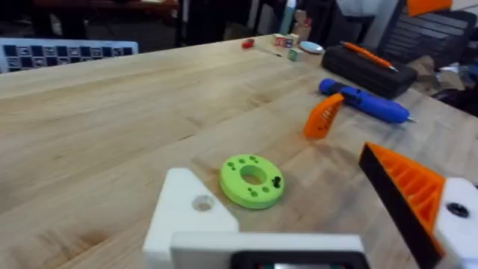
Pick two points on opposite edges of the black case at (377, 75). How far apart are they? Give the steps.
Actual size ≈ 25.4 cm
Edges: (322, 58), (409, 86)
Size in pixels = √((409 - 322)² + (86 - 58)²) = 91 px
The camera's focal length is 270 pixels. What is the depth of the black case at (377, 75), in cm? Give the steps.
Depth = focal length · actual size / size in pixels = 270 · 25.4 / 91 = 75.4 cm
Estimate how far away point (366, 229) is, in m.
0.36
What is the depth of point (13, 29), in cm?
247.8
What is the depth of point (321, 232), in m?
0.35
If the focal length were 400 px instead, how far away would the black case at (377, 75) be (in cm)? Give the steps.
Depth = focal length · actual size / size in pixels = 400 · 25.4 / 91 = 111.6 cm
